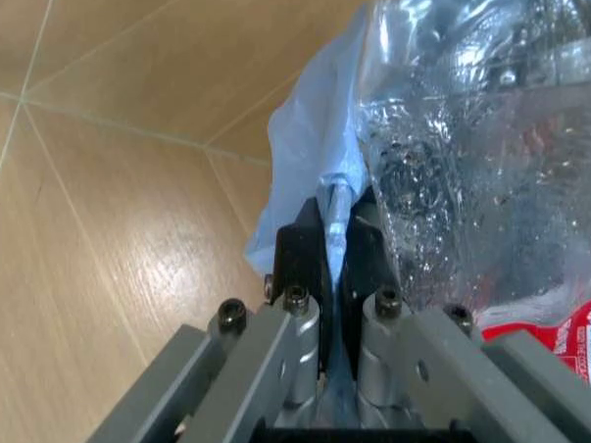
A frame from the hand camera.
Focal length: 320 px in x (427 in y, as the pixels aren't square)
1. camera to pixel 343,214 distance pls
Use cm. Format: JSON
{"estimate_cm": 10.1}
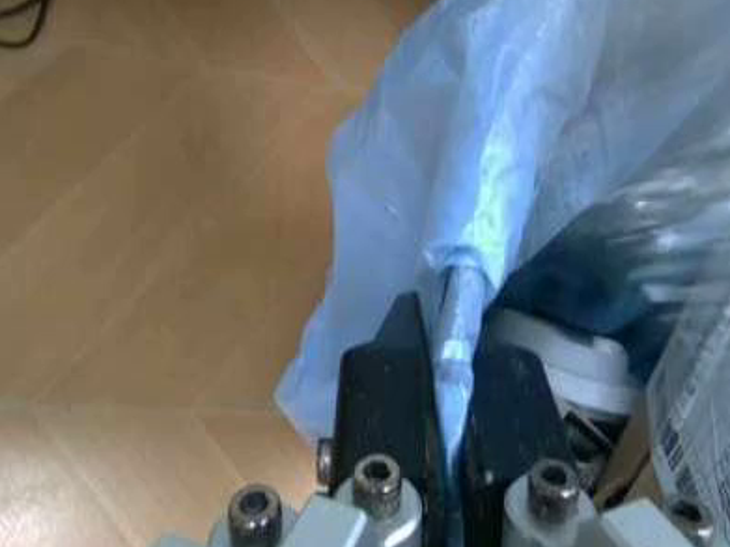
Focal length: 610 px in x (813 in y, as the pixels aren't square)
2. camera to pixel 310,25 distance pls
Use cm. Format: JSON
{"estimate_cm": 99.4}
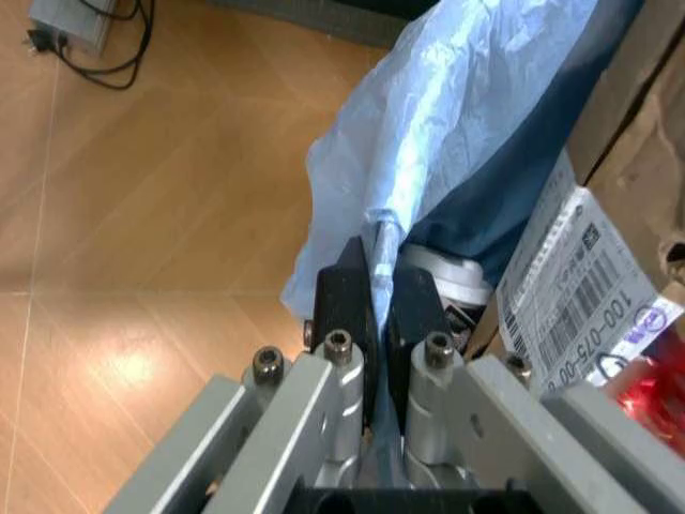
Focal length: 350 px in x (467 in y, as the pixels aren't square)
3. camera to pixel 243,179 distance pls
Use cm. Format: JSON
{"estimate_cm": 87.9}
